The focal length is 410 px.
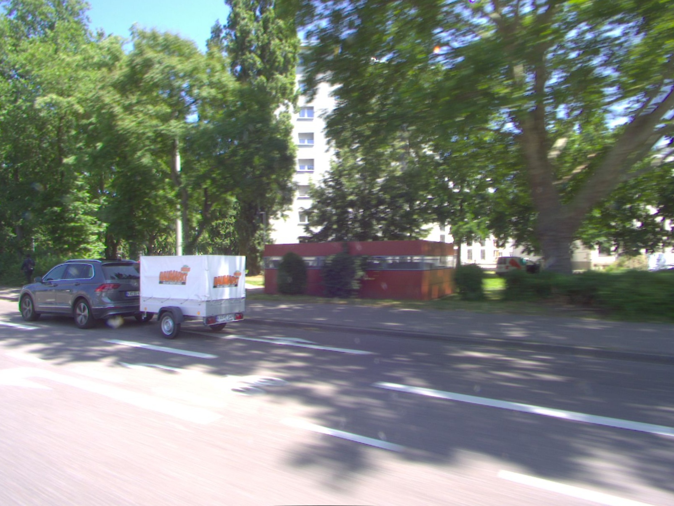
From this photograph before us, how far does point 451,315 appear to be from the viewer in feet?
35.5

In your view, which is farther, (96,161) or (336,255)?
(96,161)

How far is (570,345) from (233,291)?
248 inches

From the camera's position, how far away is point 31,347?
7.34 m

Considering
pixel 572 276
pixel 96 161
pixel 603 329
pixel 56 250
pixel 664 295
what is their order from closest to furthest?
1. pixel 603 329
2. pixel 664 295
3. pixel 572 276
4. pixel 96 161
5. pixel 56 250

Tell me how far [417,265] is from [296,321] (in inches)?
284

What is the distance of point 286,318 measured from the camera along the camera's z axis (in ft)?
34.8

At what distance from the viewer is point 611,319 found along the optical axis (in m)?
9.74

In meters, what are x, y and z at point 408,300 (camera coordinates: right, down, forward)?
(2.42, 1.55, 14.04)

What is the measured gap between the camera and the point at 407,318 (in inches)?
410

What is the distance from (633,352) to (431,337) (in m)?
3.27

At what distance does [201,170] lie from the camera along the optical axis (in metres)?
19.1

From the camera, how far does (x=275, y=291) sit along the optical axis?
63.2 ft

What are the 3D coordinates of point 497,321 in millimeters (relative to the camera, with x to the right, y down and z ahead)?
(3799, 1551, 9917)

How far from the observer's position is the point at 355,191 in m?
24.1

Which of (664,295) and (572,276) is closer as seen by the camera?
(664,295)

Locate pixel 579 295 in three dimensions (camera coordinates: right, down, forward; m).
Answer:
(6.51, 1.10, 11.33)

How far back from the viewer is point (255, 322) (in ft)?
34.8

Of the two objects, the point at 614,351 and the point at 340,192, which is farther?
the point at 340,192

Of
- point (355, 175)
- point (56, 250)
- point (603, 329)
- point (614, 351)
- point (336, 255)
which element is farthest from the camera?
point (56, 250)

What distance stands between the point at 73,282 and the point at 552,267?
13.4 meters

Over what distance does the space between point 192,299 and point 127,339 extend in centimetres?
154

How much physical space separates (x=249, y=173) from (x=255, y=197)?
7.56 feet
